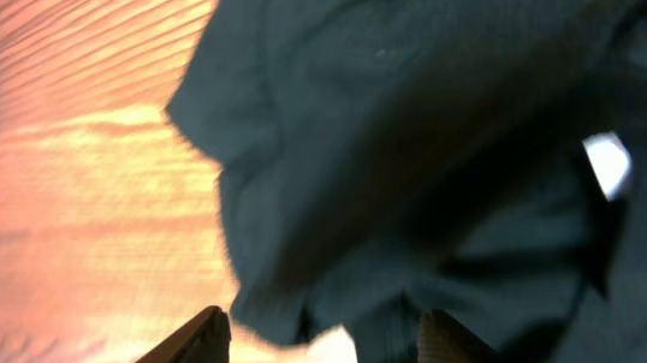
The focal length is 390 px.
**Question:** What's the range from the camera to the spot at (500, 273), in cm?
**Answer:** Roughly 19.5cm

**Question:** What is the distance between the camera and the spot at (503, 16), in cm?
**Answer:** Roughly 17.3cm

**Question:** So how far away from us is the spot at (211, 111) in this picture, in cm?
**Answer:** Roughly 22.3cm

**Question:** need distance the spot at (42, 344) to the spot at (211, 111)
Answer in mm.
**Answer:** Roughly 256mm

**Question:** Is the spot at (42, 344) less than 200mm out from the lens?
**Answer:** No

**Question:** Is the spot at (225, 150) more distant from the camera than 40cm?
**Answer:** No

